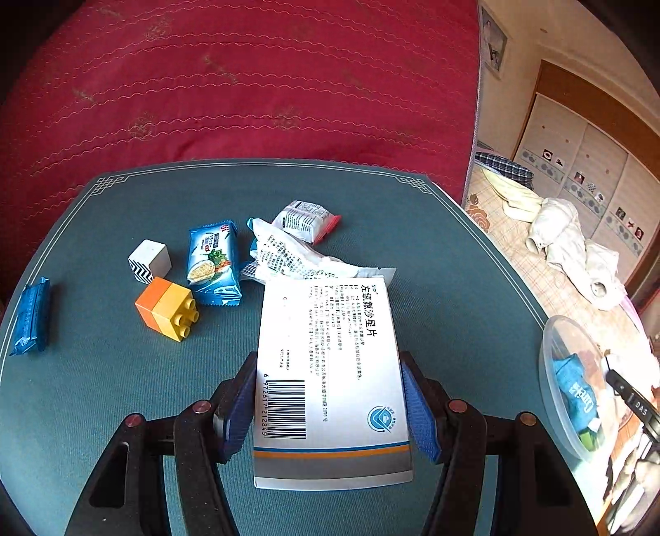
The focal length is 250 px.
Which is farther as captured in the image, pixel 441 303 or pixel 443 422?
pixel 441 303

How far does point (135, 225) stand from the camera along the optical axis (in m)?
0.253

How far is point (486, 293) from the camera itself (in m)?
0.307

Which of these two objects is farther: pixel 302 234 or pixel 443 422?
pixel 302 234

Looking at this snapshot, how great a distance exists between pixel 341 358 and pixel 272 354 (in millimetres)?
30

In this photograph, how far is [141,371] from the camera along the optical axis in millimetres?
150

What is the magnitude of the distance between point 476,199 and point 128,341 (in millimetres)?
1161

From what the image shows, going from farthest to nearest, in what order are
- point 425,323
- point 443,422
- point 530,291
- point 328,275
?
point 530,291 → point 425,323 → point 328,275 → point 443,422

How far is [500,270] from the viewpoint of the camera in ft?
1.178

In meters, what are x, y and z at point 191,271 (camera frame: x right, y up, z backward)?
(-0.124, 0.017, -0.201)

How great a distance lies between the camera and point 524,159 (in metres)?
2.397

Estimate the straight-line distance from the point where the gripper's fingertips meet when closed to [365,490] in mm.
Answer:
104

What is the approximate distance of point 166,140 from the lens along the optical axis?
0.380 meters

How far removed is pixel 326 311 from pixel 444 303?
202mm

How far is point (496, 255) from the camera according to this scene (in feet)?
1.278

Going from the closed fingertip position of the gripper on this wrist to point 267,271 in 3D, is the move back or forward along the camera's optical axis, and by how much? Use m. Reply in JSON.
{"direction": "forward", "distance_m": 0.081}

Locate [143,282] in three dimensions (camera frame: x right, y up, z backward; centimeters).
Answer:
(-18.6, 0.8, -20.2)

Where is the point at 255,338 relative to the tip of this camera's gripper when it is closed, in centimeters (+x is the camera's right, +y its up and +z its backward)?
(-6.1, -0.4, -6.7)

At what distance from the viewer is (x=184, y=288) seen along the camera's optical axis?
0.174m

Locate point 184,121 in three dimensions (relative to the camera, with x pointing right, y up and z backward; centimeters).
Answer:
(-30.4, 35.0, -37.3)

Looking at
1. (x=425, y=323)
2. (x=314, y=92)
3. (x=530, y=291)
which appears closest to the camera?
(x=425, y=323)

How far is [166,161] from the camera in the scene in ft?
1.333

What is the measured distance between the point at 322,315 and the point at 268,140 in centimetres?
50.2

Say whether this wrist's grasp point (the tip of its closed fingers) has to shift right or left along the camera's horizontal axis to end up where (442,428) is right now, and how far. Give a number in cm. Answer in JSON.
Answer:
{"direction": "right", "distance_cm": 3.6}

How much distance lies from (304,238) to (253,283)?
8.4 cm

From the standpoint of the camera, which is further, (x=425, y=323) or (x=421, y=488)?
(x=425, y=323)

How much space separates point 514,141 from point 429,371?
3.743 metres
